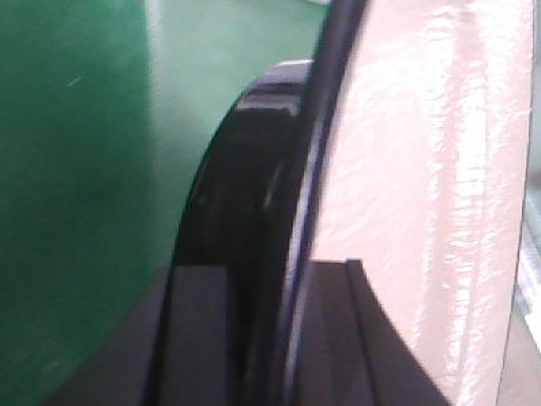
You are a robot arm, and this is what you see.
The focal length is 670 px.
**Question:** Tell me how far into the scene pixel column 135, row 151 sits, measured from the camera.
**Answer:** I'd say 13.4 inches.

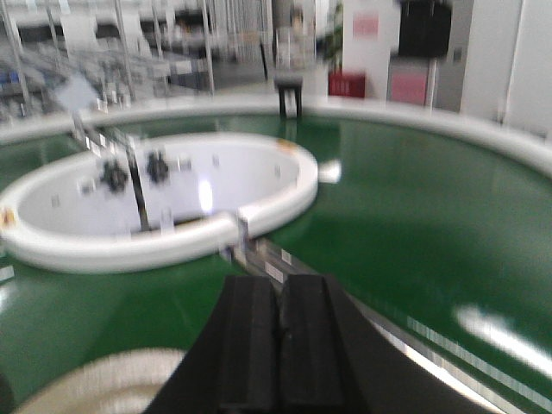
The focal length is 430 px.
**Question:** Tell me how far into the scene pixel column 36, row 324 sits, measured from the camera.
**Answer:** I'd say 19.9 inches.

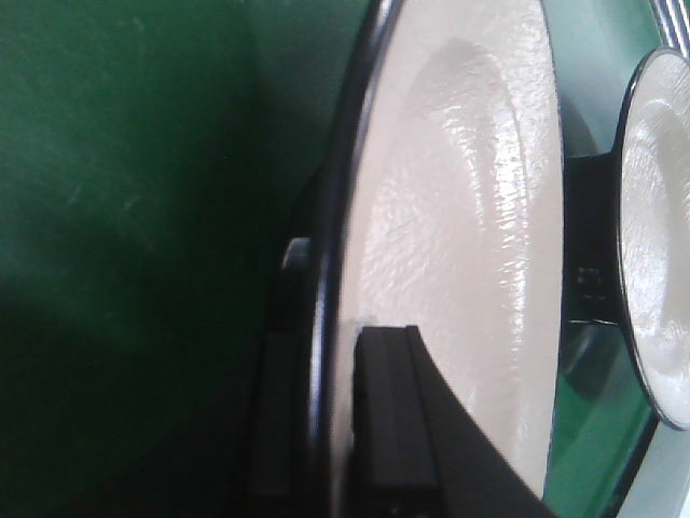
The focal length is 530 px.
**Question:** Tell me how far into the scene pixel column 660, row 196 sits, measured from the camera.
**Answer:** I'd say 13.8 inches.

